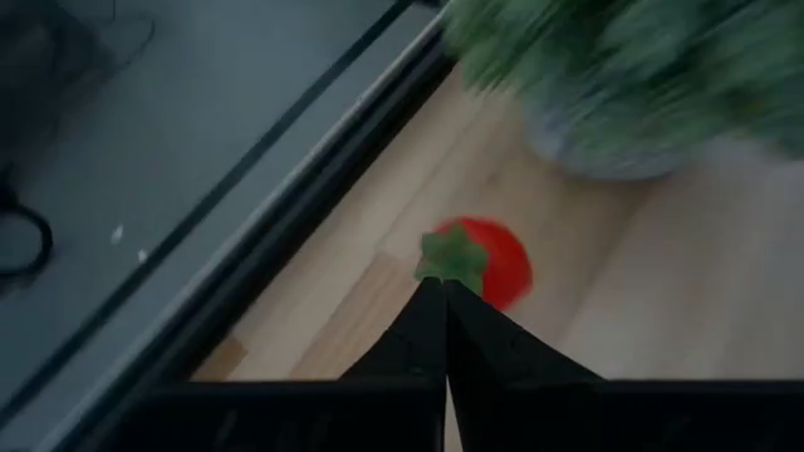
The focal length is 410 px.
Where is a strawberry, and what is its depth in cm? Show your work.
Location: (472, 251)
Endpoints: (422, 237), (531, 279)
Size in the image = √((531 − 422)² + (279 − 237)²) = 117 px
Physical size ≈ 4.2 cm
Depth = focal length × physical size ÷ size in the image = 410 × 4.2 ÷ 117 = 14.7 cm
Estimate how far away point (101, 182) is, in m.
1.572
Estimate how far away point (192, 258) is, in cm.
130.3
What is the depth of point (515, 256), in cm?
14.0
